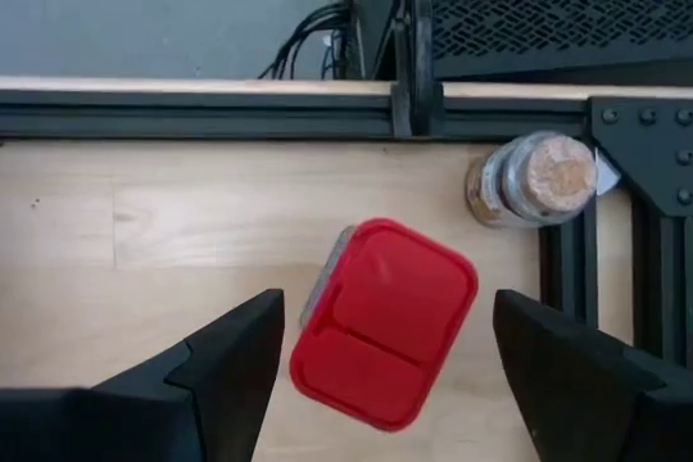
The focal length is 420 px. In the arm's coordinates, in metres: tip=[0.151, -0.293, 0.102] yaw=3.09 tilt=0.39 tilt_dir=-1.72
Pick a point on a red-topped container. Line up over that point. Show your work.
Red-topped container: at (392, 299)
Spot straight below the gripper: (377, 291)
Error right in the picture ≈ 0.004 m
Error up in the picture ≈ -0.003 m
Picture right, in the arm's axes = (cos(yaw), sin(yaw)) = (cos(3.09), sin(3.09)) = (-0.999, 0.052)
Picture up, in the arm's axes = (-sin(yaw), cos(yaw)) = (-0.052, -0.999)
Move = error right * picture right + error up * picture up = 0.004 * (-0.999, 0.052) + (-0.003) * (-0.052, -0.999) = (-0.004, 0.003) m
Target = tip + move = (0.151, -0.293) + (-0.004, 0.003) = (0.147, -0.290) m
Length of the move = sqrt((-0.004)^2 + 0.003^2) = 0.005 m
Already lined up (within 0.02 m)? 0.005 < 0.02, so yes
